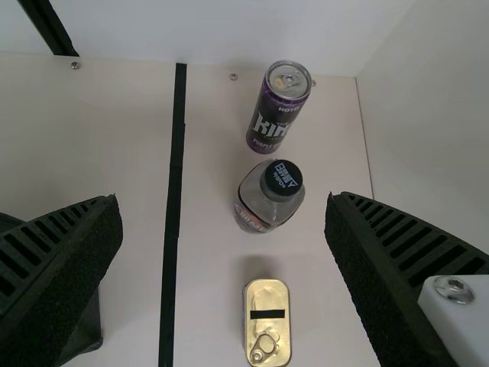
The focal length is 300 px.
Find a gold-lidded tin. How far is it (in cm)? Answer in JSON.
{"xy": [267, 321], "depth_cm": 36.0}
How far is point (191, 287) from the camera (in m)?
0.401
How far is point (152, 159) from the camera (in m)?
0.447
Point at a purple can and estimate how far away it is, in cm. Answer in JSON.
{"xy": [278, 107], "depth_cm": 34.9}
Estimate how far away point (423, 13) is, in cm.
38.1
